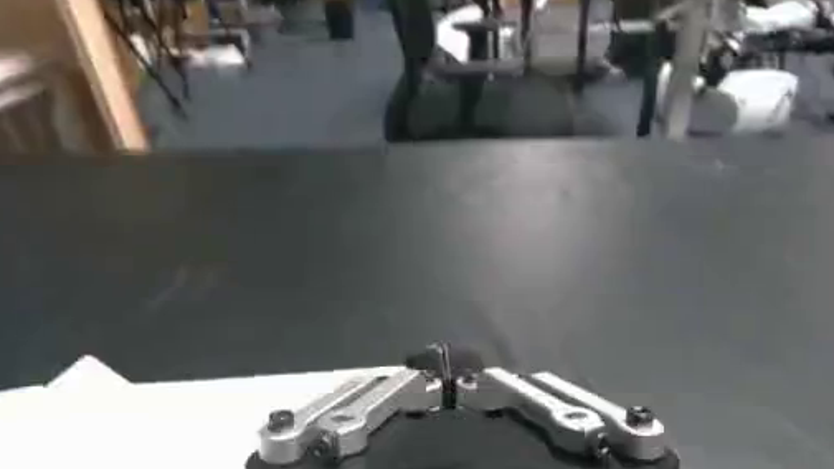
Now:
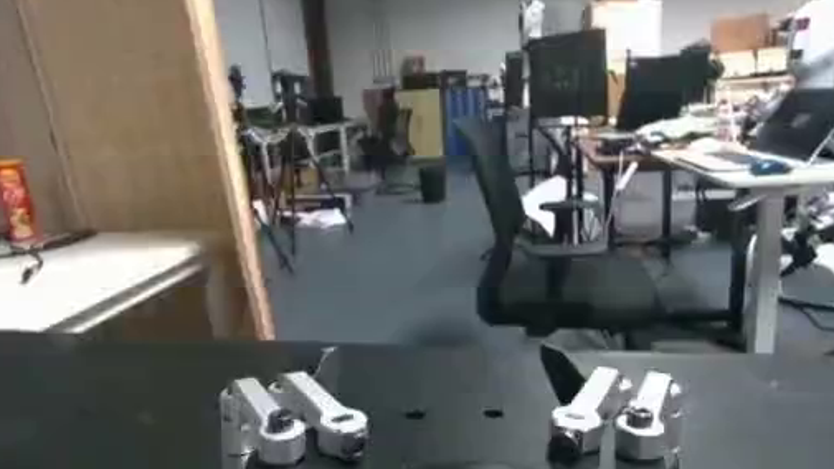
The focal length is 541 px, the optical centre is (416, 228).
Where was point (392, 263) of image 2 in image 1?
[297, 104]
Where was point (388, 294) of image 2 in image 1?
[295, 136]
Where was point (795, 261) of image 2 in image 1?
[707, 81]
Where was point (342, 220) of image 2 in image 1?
[240, 59]
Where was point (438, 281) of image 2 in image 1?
[348, 121]
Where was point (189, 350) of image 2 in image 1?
out of view
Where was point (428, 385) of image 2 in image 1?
[303, 186]
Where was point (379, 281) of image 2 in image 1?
[284, 123]
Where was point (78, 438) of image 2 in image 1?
out of view
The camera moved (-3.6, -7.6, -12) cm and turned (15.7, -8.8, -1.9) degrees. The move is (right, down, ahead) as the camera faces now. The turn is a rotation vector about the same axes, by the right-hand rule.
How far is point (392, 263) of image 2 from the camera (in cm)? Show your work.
Same point in image 1: (297, 104)
Lens distortion: small
Corrected for the turn = (297, 104) rotated by (-15.7, 8.8, 1.9) degrees = (386, 253)
Parallax in y = 253 − 263 = -10 px
Pixels from centre = 253 − 228 = 25 px
Depth = (focal length × move down − pixels from centre × move ahead) / parallax = (541 × (-7.6) − 25 × (-12)) / (-10) = (-4111.6 − (-300)) / (-10) = -3811.6 / (-10) = 381.2 cm
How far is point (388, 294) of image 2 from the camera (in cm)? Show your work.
Same point in image 1: (295, 136)
Lens distortion: small
Corrected for the turn = (295, 136) rotated by (-15.7, 8.8, 1.9) degrees = (382, 283)
Parallax in y = 283 − 294 = -11 px
Pixels from centre = 283 − 228 = 55 px
Depth = (focal length × move down − pixels from centre × move ahead) / parallax = (541 × (-7.6) − 55 × (-12)) / (-11) = (-4111.6 − (-660)) / (-11) = -3451.6 / (-11) = 313.8 cm
